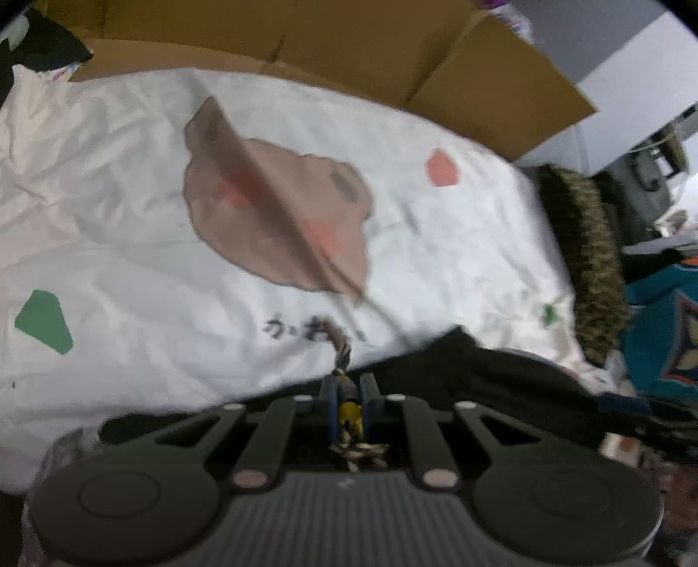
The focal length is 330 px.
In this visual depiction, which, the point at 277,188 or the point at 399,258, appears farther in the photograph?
the point at 399,258

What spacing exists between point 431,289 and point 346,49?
0.319 meters

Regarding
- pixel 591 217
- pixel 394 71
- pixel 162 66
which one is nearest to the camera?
pixel 162 66

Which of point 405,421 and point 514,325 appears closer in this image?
point 405,421

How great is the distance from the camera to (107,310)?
182mm

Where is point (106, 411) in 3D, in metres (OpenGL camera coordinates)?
(-0.159, -0.070, -0.162)

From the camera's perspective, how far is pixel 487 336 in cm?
32.7

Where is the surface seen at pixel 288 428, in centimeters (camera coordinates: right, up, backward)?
(-1.6, -3.2, -7.9)

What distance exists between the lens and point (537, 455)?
0.203 feet

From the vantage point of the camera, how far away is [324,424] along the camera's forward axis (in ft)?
0.297

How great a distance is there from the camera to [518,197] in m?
0.454

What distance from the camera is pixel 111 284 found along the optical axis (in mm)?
188

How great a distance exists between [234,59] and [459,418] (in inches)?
18.22

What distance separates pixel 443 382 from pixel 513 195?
0.363m

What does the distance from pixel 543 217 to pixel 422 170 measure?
25.2cm

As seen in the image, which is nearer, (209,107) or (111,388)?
(111,388)

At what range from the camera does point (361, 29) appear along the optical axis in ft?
0.951

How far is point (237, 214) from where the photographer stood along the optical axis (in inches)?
9.67

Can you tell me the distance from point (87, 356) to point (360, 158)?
32.0 centimetres

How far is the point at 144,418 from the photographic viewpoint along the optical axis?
0.561 ft

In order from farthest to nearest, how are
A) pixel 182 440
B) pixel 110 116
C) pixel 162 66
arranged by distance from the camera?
pixel 162 66 > pixel 110 116 > pixel 182 440

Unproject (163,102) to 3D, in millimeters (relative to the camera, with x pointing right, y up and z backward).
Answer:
(-186, 202, -241)

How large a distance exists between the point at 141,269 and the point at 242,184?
0.354 ft
